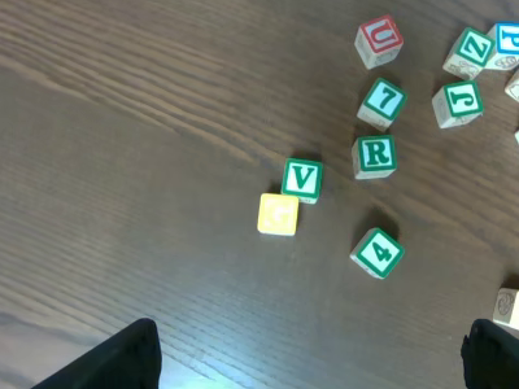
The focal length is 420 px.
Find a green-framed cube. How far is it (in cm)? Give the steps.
Location: (304, 170)
Edge pixels: (283, 177), (321, 184)
Size in the image = √((321 − 283)² + (184 − 177)²) = 39 px
Actual size ≈ 3.1 cm
Distance from the camera = focal length × actual size / size in the image = 420 × 3.1 / 39 = 33.4 cm
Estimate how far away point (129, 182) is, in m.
0.364
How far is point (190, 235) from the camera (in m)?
0.359
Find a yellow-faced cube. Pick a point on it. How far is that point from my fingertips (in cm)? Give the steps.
Where the fingertips would meet: at (304, 343), depth ≈ 9.5 cm
Yellow-faced cube: at (278, 205), depth ≈ 33.8 cm
Forward = object depth − fingertip depth = 33.8 − 9.5 = 24.3 cm
Right of the fingertips ≈ -2.4 cm
Down from the fingertips ≈ -2.5 cm
Distance = √(forward² + right² + down²) = √(24.3² + (-2.4)² + (-2.5)²) = 24.5 cm
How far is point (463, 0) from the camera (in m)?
0.409
